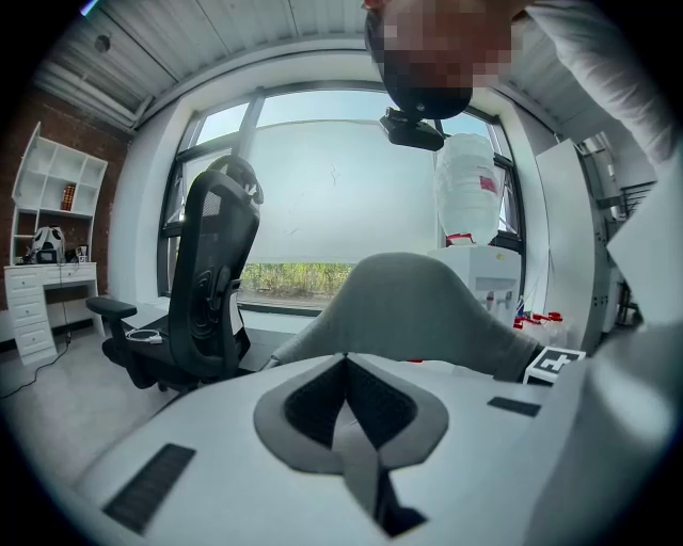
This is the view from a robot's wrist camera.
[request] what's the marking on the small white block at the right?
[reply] black-and-white square marker pattern
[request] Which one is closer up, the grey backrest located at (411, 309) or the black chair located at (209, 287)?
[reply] The grey backrest
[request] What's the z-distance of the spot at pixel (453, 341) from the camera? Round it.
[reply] Around 32cm
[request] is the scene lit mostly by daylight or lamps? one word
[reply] daylight
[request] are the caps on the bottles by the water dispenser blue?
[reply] no, they're red
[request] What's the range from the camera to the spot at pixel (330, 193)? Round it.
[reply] Around 110cm
